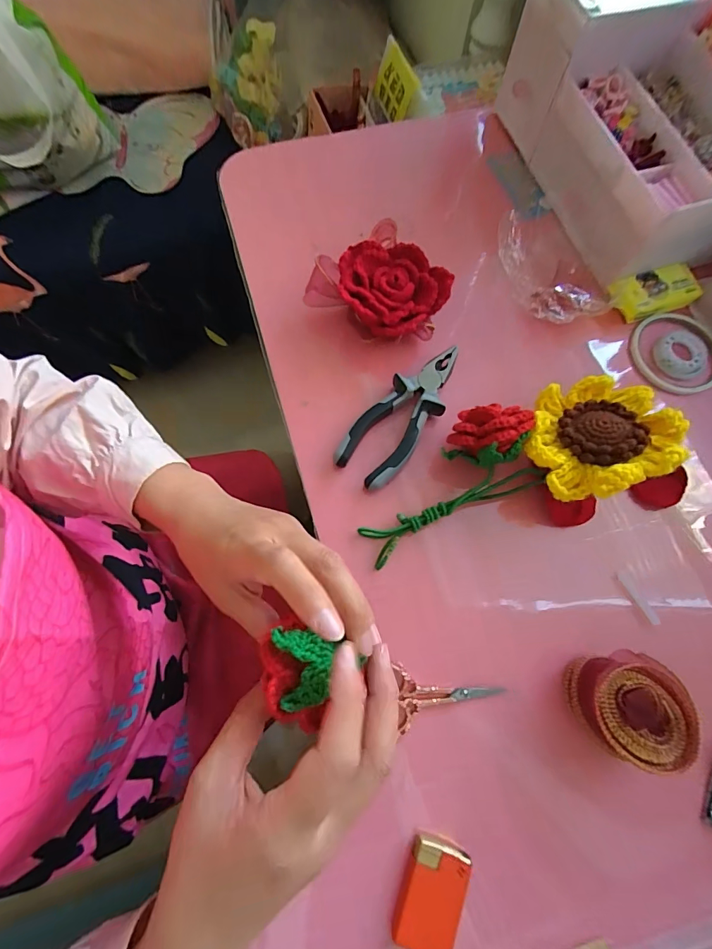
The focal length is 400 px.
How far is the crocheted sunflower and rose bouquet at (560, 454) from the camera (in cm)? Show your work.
Opposite edges: (357, 531), (686, 462)
True size ≈ 26.8 cm
Size in pixels = sqrt((686 - 357)^2 + (531 - 462)^2) = 336 px
Distance = focal length * true size / size in pixels = 400 * 26.8 / 336 = 31.9 cm
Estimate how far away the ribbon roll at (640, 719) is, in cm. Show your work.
Opposite edges: (580, 656), (686, 769)
True size ≈ 10.9 cm
Size in pixels = sqrt((686 - 580)^2 + (769 - 656)^2) = 155 px
Distance = focal length * true size / size in pixels = 400 * 10.9 / 155 = 28.1 cm
